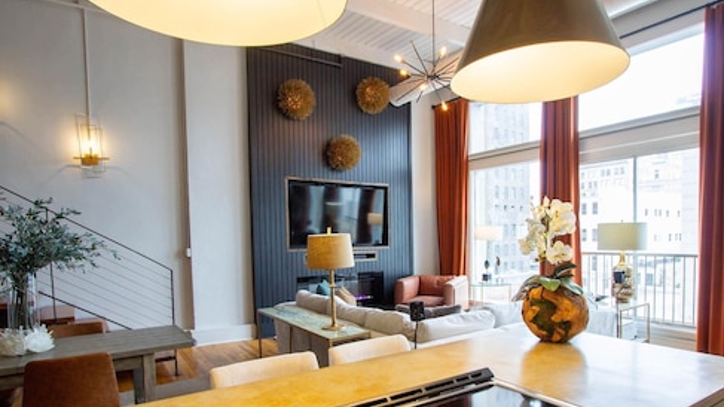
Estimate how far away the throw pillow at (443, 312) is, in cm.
360.4
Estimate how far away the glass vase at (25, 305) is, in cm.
251.6
